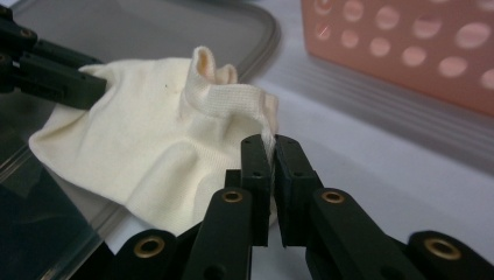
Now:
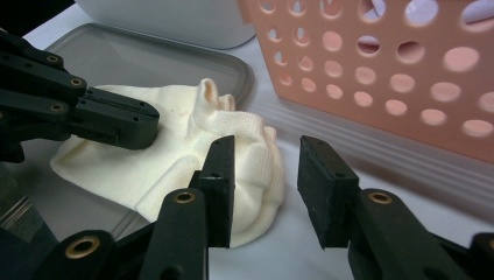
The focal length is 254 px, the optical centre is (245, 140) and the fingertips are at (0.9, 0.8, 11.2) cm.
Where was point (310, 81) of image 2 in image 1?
[353, 33]
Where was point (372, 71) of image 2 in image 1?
[437, 20]
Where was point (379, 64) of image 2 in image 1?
[449, 11]
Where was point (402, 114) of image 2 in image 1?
[457, 75]
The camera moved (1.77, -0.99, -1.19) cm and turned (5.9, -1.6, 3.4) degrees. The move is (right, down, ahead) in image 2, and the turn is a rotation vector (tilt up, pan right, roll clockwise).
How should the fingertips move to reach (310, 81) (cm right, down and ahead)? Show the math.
Same point in image 1: (353, 33)
Lens distortion: small
With the camera's turn undone = (353, 33) rotated by (-5.9, 1.6, -3.4) degrees = (352, 55)
Parallax in x = 352 - 310 = 42 px
Pixels from centre = 352 - 245 = 107 px
Depth = (focal length × move right - pixels from centre × move ahead) / parallax = (254 × 1.77 - 107 × (-1.19)) / 42 = (449.58 - (-127.33)) / 42 = 576.91 / 42 = 13.7 cm
Right of the camera = (x - centre x) × depth / focal length = (310 - 245) × 13.7 / 254 = 3.5 cm
Down from the camera = (y - centre y) × depth / focal length = (81 - 140) × 13.7 / 254 = -3.2 cm
From the fingertips = (right, down, depth) - fingertips = (3.5, -3.2, 13.7) - (0.9, 0.8, 11.2) = (2.6, -4.0, 2.5) cm
Between the fingers? no
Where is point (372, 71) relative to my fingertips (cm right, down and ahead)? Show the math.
Same point in image 1: (437, 20)
Lens distortion: small
With the camera's turn undone = (437, 20) rotated by (-5.9, 1.6, -3.4) degrees = (433, 38)
Parallax in x = 433 - 372 = 61 px
Pixels from centre = 433 - 245 = 188 px
Depth = (focal length × move right - pixels from centre × move ahead) / parallax = (254 × 1.77 - 188 × (-1.19)) / 61 = (449.58 - (-223.72)) / 61 = 673.3 / 61 = 11.0 cm
Right of the camera = (x - centre x) × depth / focal length = (372 - 245) × 11.0 / 254 = 5.5 cm
Down from the camera = (y - centre y) × depth / focal length = (71 - 140) × 11.0 / 254 = -3.0 cm
From the fingertips = (right, down, depth) - fingertips = (5.5, -3.0, 11.0) - (0.9, 0.8, 11.2) = (4.6, -3.8, -0.2) cm
Between the fingers? no
